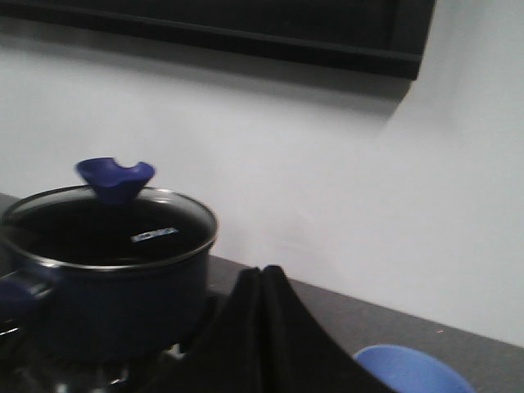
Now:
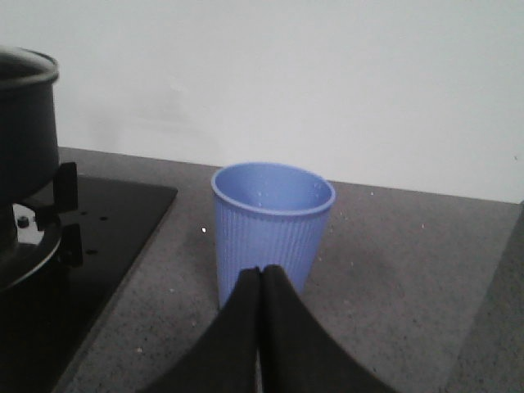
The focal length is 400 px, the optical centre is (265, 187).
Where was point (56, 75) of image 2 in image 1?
[214, 240]
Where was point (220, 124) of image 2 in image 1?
[339, 252]
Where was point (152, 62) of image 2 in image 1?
[285, 191]
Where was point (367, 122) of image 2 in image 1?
[500, 276]
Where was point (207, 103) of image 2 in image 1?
[329, 232]
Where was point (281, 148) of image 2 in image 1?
[399, 286]
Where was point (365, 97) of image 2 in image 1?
[500, 250]
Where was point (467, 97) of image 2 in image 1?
out of view
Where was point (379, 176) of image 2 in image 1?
[510, 335]
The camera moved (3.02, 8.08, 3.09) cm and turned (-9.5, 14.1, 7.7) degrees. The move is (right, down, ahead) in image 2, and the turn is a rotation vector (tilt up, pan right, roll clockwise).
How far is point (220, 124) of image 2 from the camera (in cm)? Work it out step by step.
Same point in image 1: (339, 252)
Lens distortion: small
Corrected for the turn = (339, 252) rotated by (9.5, -14.1, -7.7) degrees = (243, 181)
Disparity in y = 181 - 124 = 57 px
Pixels from centre = 181 - 187 = -6 px
Depth = (focal length · move down - pixels from centre · move ahead) / disparity = (400 · 8.08 - (-6) · 3.09) / 57 = (3232 - (-18.54)) / 57 = 3250.54 / 57 = 57.0 cm
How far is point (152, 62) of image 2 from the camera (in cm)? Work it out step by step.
Same point in image 1: (285, 191)
Lens distortion: small
Corrected for the turn = (285, 191) rotated by (9.5, -14.1, -7.7) degrees = (181, 127)
Disparity in y = 127 - 62 = 65 px
Pixels from centre = 127 - 187 = -60 px
Depth = (focal length · move down - pixels from centre · move ahead) / disparity = (400 · 8.08 - (-60) · 3.09) / 65 = (3232 - (-185.4)) / 65 = 3417.4 / 65 = 52.6 cm
